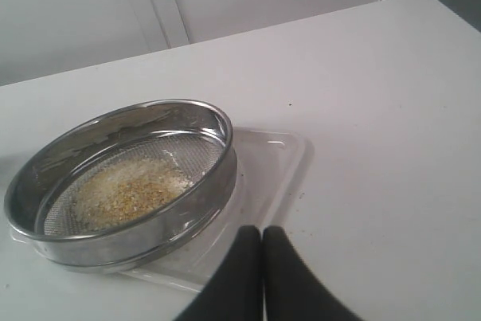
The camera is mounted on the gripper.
Operator: Where does the tray at pixel (275, 157) sit laterally compared with the fingertips, in millimeters? Positive means right.
Robot: +25
Operator: In this picture, the sieve at pixel (216, 178) is left of the gripper or right?
Robot: left
Operator: Robot self-check: advance 91mm in gripper direction; still short of the sieve at pixel (216, 178)? Return a boolean.
Robot: true
